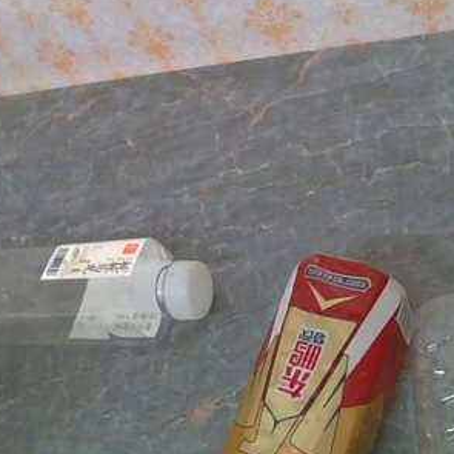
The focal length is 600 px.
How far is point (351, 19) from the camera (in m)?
0.54
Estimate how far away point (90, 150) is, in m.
0.62
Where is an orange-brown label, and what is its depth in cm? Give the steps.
Pixel: (310, 413)
Endpoints: (254, 371), (380, 420)
Apparent size = √((380 − 254)² + (420 − 371)²) = 135 px
Real size ≈ 6.9 cm
Distance = focal length × real size / apparent size = 600 × 6.9 / 135 = 30.7 cm
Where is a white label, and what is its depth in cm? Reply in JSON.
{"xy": [108, 259], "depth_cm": 43.5}
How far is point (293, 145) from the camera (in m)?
0.50
